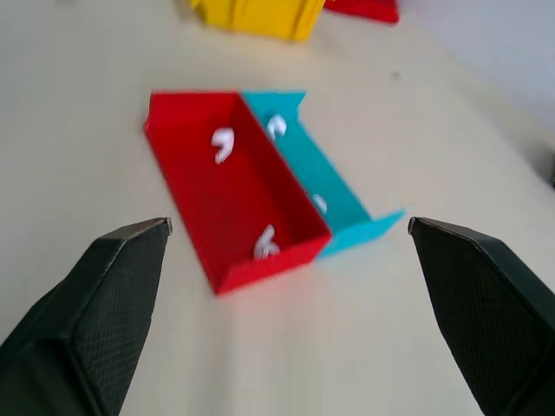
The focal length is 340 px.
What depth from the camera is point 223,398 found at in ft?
0.54

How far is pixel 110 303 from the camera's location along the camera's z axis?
6.4 cm

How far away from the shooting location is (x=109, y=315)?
0.06 m

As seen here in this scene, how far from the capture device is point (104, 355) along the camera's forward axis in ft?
0.20

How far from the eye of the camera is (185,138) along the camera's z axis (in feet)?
0.91

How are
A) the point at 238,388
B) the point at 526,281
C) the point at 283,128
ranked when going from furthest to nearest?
the point at 283,128
the point at 238,388
the point at 526,281

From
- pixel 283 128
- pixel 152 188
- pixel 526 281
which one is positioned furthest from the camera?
pixel 283 128

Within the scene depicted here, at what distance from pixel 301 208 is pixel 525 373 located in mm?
192

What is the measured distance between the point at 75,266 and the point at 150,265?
0.073 feet

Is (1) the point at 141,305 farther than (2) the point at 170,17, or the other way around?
(2) the point at 170,17

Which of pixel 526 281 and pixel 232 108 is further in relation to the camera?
pixel 232 108

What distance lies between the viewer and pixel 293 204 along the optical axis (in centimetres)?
25.2

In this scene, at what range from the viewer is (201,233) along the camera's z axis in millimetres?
224

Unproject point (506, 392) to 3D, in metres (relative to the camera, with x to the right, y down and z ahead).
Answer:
(0.043, 0.035, 0.062)

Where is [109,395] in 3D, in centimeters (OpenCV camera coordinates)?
(-3.1, 3.6, 6.3)

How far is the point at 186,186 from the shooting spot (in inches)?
9.69

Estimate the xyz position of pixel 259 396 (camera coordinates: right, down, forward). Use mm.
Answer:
(-7, 97, 171)

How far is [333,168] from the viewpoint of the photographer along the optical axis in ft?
1.03

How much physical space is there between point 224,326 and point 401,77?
49.2 centimetres

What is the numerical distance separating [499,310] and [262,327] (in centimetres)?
14.9

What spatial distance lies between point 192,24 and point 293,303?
365 millimetres

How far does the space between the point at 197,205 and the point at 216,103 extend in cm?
9.9
